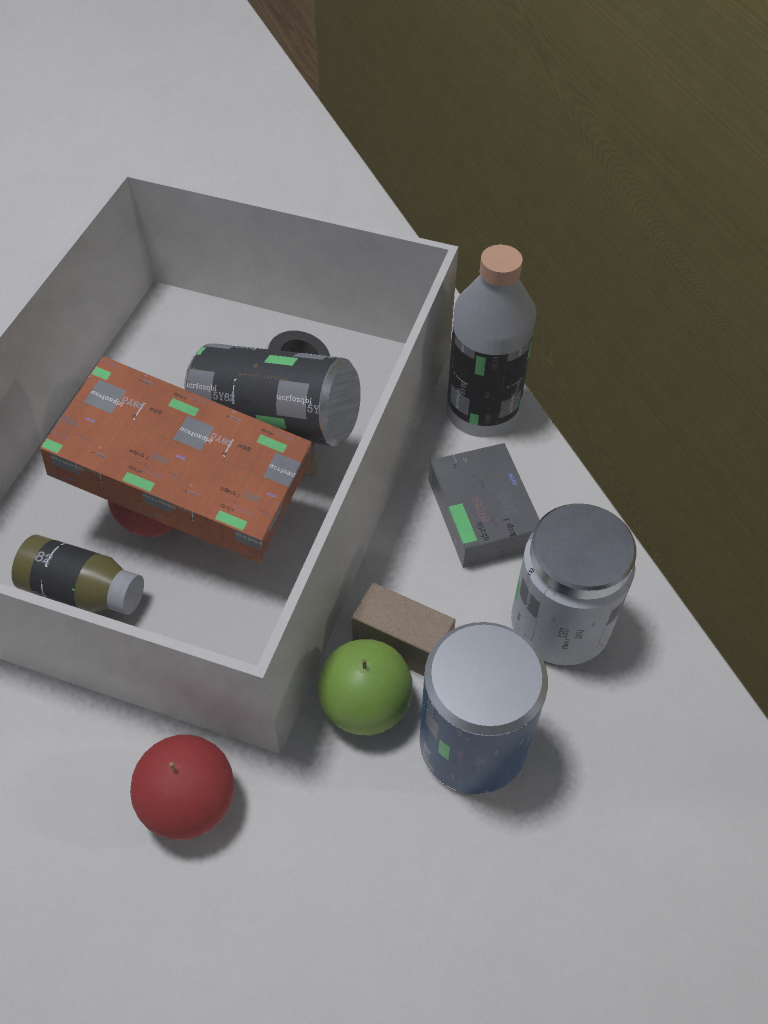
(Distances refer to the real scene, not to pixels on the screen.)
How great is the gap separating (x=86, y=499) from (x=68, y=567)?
0.329 feet

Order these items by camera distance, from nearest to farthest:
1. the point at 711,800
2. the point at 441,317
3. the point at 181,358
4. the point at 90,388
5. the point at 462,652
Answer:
the point at 462,652 < the point at 711,800 < the point at 90,388 < the point at 441,317 < the point at 181,358

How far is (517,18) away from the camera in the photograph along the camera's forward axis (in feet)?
3.92

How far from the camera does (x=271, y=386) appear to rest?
71.4 centimetres

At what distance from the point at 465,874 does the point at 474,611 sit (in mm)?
191

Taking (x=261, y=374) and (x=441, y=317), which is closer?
(x=261, y=374)

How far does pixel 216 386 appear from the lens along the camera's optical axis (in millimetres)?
731

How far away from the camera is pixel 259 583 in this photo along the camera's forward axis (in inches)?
29.22

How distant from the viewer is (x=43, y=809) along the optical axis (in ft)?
2.12

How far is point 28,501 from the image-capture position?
30.95 inches

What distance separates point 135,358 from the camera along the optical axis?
0.88 meters

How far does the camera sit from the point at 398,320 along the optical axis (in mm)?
866

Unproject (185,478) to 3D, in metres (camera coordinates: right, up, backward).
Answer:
(-0.139, 0.023, -0.683)

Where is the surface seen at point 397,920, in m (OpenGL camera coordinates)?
(0.008, -0.254, -0.607)

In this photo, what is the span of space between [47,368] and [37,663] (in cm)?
25.2

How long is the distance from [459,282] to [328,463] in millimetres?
920

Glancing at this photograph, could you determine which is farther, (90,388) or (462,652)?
(90,388)
